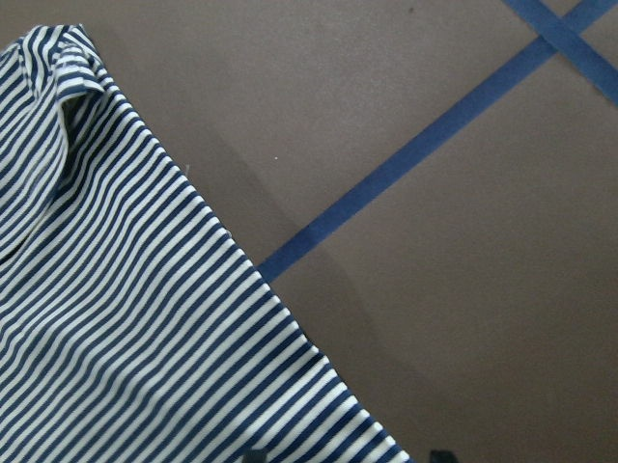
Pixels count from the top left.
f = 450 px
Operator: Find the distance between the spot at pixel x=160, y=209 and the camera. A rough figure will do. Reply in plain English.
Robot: The camera is 20 cm from the spot at pixel x=160, y=209.
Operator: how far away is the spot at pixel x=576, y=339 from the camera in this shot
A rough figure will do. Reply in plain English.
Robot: That's 17 cm.
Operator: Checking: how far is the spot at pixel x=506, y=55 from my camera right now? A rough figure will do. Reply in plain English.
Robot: 19 cm from the camera.
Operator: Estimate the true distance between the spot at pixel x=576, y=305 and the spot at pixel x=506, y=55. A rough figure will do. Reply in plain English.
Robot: Straight line: 10 cm.
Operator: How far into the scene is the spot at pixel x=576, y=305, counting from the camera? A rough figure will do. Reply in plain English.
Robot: I'd say 17 cm.
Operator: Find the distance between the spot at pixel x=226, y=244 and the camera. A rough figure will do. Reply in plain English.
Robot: It's 19 cm away.
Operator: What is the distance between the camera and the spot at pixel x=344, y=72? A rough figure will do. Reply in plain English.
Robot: Its depth is about 21 cm.
